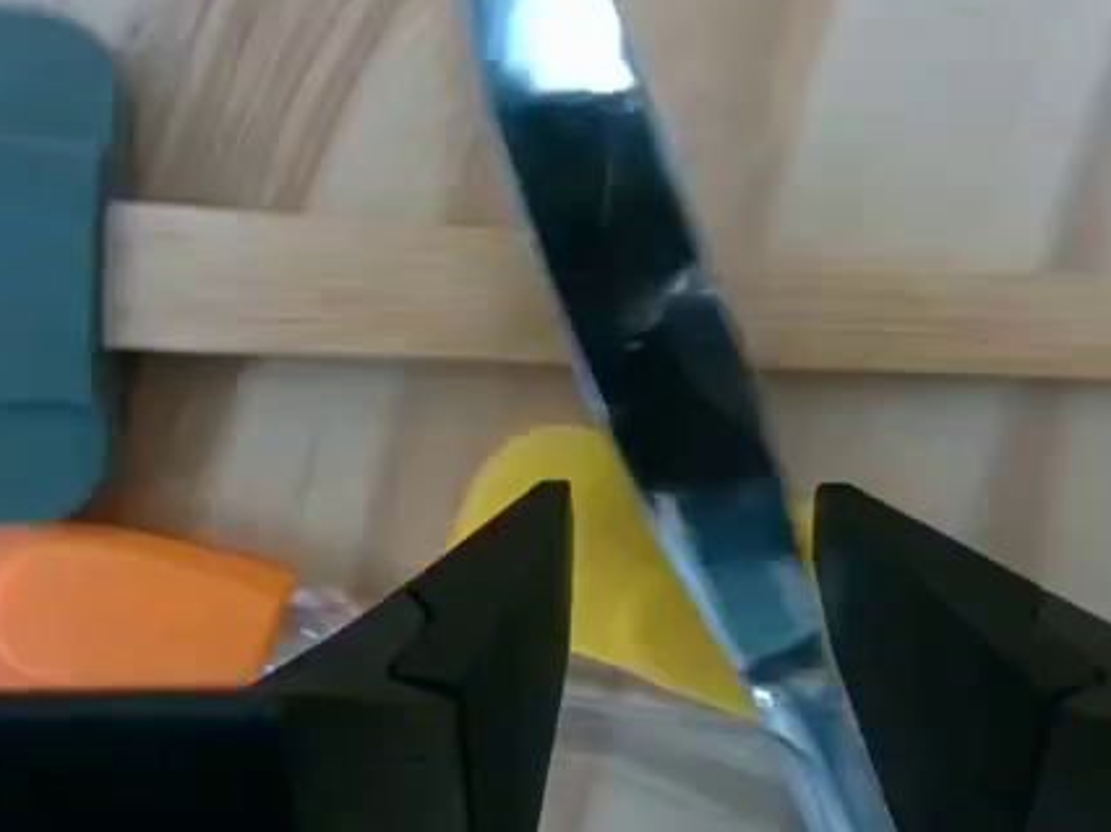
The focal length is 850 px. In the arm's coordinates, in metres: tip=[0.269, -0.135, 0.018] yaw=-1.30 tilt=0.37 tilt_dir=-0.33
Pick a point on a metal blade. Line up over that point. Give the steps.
Metal blade: pixel (627, 309)
Spot straight below the gripper: (698, 517)
Offset right in the picture ~ -0.011 m
Offset up in the picture ~ 0.027 m
Picture right, in the arm's axes = (cos(yaw), sin(yaw)) = (cos(-1.30), sin(-1.30)) = (0.267, -0.964)
Picture up, in the arm's axes = (-sin(yaw), cos(yaw)) = (0.964, 0.267)
Move = offset right * picture right + offset up * picture up = -0.011 * (0.267, -0.964) + 0.027 * (0.964, 0.267) = (0.023, 0.018) m
New position = tip + move = (0.269, -0.135) + (0.023, 0.018) = (0.292, -0.117) m
Length of the move = sqrt(0.023**2 + 0.018**2) = 0.029 m
Lined up before moving (within 0.02 m)? 0.029 >= 0.02, so no
